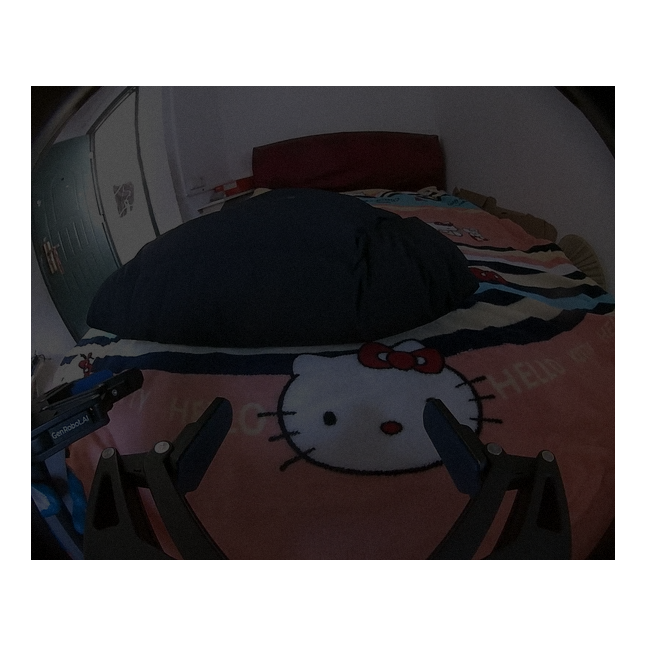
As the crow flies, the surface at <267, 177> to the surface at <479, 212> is 1469mm.
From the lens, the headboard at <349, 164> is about 1280mm away.
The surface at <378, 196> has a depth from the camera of 1225mm.
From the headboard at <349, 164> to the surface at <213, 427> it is 1747mm.
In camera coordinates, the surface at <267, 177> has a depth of 1380mm.
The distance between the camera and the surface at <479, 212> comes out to 787mm.
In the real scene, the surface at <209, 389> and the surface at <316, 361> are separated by 108mm, point to point.
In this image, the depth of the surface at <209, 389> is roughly 191mm.
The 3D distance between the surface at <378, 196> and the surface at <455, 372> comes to 1416mm.
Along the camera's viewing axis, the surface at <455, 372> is 167mm out.
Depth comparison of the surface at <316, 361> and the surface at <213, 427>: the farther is the surface at <316, 361>.
